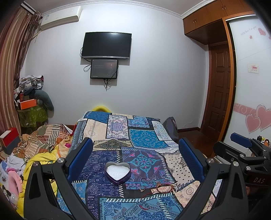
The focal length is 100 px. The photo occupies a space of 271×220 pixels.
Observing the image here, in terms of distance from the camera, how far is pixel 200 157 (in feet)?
0.238

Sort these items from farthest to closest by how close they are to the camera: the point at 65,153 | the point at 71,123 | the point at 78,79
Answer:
the point at 71,123 > the point at 78,79 > the point at 65,153

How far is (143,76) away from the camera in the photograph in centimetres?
158.1

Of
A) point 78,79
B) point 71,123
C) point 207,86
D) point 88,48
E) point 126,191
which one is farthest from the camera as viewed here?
point 207,86

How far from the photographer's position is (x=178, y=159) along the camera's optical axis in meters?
0.431

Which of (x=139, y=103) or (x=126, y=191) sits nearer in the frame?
(x=126, y=191)

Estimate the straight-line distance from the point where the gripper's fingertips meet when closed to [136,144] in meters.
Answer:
0.525

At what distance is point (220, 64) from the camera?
55.74 inches

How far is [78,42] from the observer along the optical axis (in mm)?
1208

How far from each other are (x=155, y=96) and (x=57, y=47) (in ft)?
6.291

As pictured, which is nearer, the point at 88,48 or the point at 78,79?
the point at 88,48

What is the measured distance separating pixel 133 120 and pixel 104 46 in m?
1.152

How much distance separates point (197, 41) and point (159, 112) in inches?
71.47

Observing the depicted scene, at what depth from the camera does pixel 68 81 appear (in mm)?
1334

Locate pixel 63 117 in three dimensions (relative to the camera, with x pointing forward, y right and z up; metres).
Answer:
(1.444, -1.225, -0.142)

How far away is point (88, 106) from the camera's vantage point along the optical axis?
1.514 meters

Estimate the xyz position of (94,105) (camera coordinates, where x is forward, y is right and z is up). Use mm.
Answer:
(1532, -644, 65)

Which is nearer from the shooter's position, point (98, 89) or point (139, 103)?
point (98, 89)

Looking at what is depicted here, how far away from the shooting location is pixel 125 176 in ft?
1.009

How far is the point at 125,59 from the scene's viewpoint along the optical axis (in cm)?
145.9

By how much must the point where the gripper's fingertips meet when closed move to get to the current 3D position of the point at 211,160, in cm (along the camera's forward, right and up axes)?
(-6.6, 6.5, -1.0)

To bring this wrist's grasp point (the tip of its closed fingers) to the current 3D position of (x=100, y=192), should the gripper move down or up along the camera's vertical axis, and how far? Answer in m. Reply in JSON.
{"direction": "down", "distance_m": 0.233}

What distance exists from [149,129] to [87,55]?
1.316 meters

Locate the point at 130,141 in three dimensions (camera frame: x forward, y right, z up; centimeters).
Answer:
(65.4, -3.5, -21.0)

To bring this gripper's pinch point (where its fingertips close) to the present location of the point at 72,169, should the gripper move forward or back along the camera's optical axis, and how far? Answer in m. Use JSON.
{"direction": "back", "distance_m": 0.067}

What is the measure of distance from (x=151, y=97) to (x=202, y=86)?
4.138 ft

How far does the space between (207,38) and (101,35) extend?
2002 millimetres
